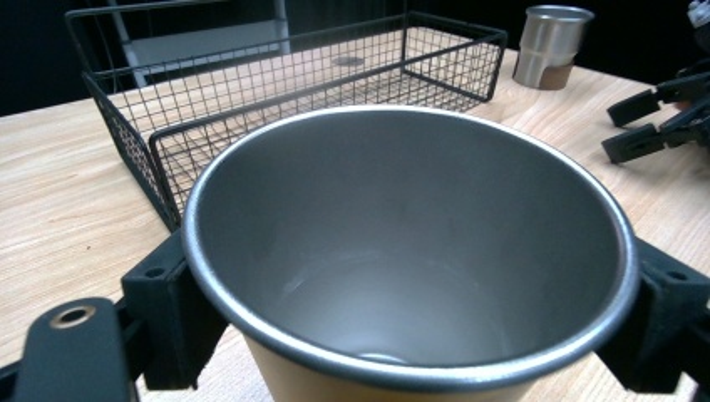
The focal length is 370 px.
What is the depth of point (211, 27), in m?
1.928
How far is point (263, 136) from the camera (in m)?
0.092
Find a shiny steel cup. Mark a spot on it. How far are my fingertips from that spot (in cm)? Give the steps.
Where the fingertips would meet: at (386, 225), depth ≈ 11.4 cm
Shiny steel cup: at (555, 22), depth ≈ 41.7 cm
Forward = object depth − fingertip depth = 41.7 − 11.4 = 30.3 cm
Right of the fingertips ≈ 22.1 cm
Down from the fingertips ≈ -21.4 cm
Distance = √(forward² + right² + down²) = √(30.3² + 22.1² + (-21.4)²) = 43.2 cm
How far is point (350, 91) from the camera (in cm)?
45.3
